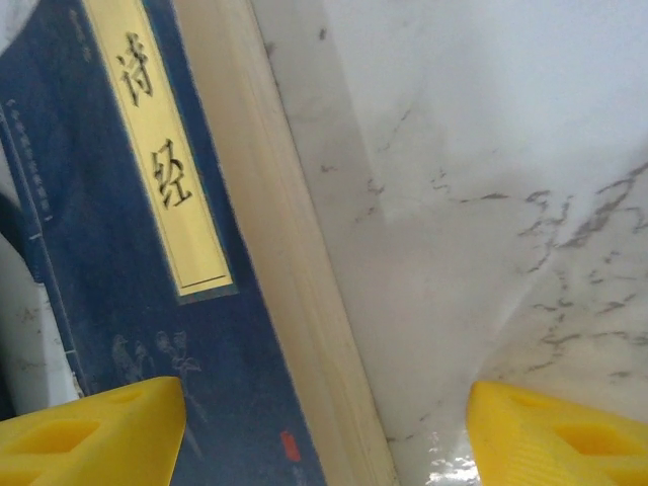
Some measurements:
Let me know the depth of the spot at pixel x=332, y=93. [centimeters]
Approximately 9.9cm.
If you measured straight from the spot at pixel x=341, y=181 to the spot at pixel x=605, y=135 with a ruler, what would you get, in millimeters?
Estimated: 56mm.
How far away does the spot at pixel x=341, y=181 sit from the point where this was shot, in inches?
The depth is 4.0in.
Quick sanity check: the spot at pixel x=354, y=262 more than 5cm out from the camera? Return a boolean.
true
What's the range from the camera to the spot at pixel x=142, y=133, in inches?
Roughly 4.3in from the viewpoint.
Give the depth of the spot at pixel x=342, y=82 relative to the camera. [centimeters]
9.7cm, roughly.
